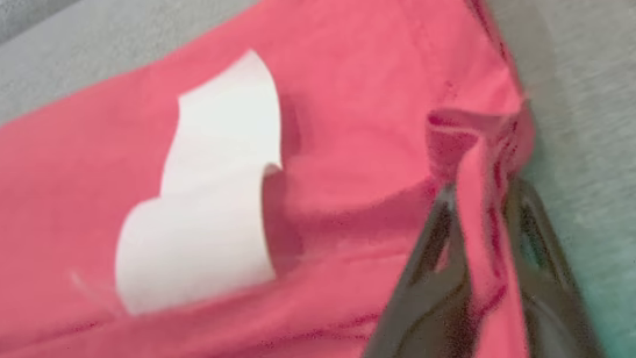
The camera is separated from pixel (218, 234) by 11.2 centimeters.
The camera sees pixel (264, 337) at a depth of 10.5 centimeters.
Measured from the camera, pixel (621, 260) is 8.3 centimeters away.
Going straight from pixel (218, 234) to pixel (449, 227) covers 4.3 centimeters.
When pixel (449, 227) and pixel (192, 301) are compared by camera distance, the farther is pixel (192, 301).
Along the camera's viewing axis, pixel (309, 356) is 10.2 centimeters out.
